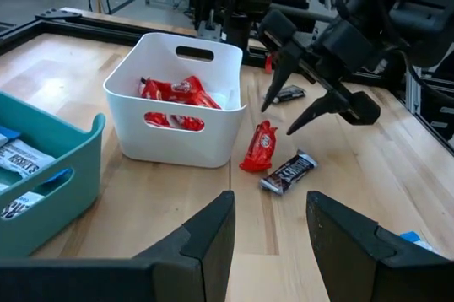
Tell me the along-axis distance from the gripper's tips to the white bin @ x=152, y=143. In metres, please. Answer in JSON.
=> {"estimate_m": 0.17}
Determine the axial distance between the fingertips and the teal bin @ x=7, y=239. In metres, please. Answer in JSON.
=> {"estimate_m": 0.04}
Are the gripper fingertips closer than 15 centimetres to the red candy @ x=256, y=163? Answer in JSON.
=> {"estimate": false}
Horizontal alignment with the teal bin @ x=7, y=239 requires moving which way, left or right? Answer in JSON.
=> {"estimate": "left"}
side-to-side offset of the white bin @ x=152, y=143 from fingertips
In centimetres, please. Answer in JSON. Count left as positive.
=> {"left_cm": 11}
